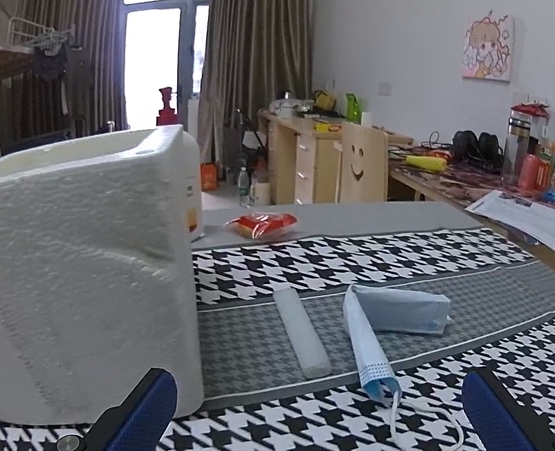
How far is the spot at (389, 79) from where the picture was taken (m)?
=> Roughly 1.962 metres.
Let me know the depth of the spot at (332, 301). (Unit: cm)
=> 32.2 centimetres.
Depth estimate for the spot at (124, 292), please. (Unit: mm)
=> Its depth is about 151 millimetres.
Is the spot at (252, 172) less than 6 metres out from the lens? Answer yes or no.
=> Yes
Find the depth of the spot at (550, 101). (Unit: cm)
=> Looks like 86.4 centimetres.
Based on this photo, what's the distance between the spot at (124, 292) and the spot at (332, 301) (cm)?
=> Roughly 21.7 centimetres.
